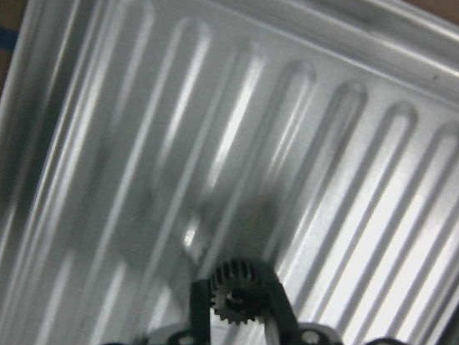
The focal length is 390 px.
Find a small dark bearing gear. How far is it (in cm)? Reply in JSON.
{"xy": [237, 289], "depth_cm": 14.3}
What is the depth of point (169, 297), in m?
0.15
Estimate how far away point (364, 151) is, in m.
0.14
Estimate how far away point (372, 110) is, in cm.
14.1
